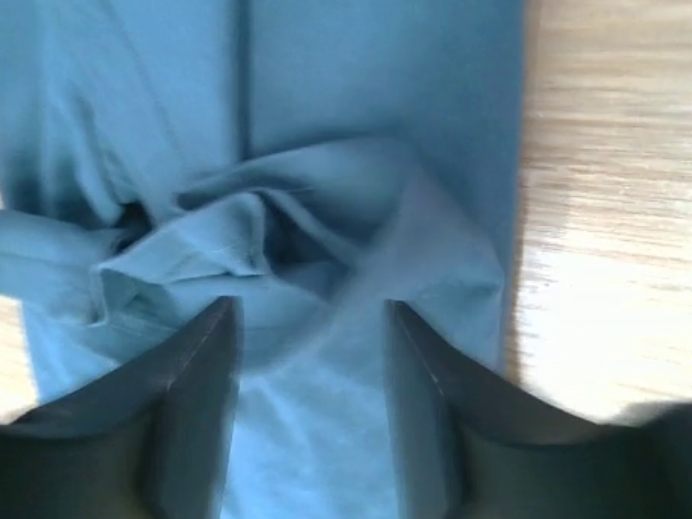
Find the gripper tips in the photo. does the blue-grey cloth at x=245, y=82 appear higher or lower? higher
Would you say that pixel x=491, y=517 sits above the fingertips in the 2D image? no
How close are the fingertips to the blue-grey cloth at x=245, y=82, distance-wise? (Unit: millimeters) 88
